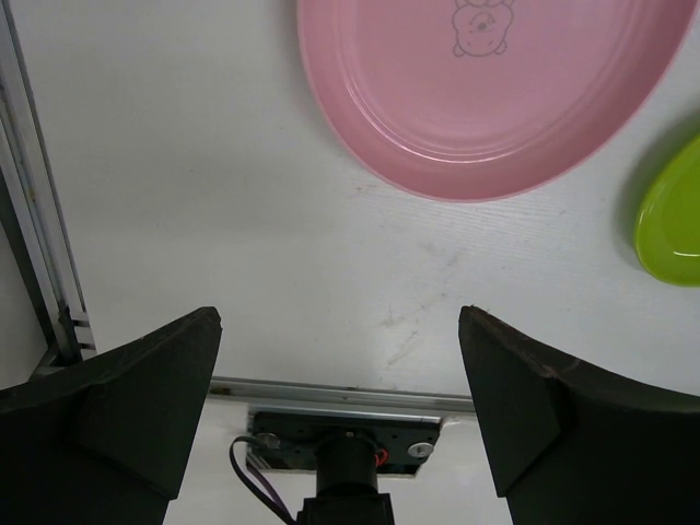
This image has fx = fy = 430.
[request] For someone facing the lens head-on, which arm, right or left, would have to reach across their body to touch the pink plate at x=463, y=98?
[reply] Right
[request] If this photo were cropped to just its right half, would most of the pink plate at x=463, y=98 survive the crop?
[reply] Yes
